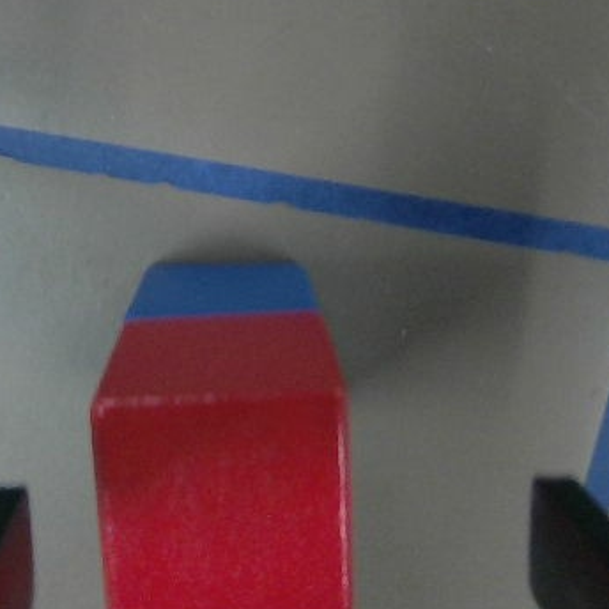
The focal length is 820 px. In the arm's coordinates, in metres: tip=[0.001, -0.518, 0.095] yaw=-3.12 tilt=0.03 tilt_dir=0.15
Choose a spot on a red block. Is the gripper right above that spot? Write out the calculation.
Red block: at (220, 415)
Going straight down, the gripper lands at: (274, 500)
Error right in the picture ~ -0.011 m
Error up in the picture ~ 0.018 m
Picture right, in the arm's axes = (cos(yaw), sin(yaw)) = (cos(-3.12), sin(-3.12)) = (-1.000, -0.022)
Picture up, in the arm's axes = (-sin(yaw), cos(yaw)) = (0.022, -1.000)
Move = error right * picture right + error up * picture up = -0.011 * (-1.000, -0.022) + 0.018 * (0.022, -1.000) = (0.011, -0.018) m
Target = tip + move = (0.001, -0.518) + (0.011, -0.018) = (0.012, -0.536) m
Length of the move = sqrt(0.011**2 + (-0.018)**2) = 0.021 m
Lined up (within 0.02 m)? 0.021 >= 0.02, so no
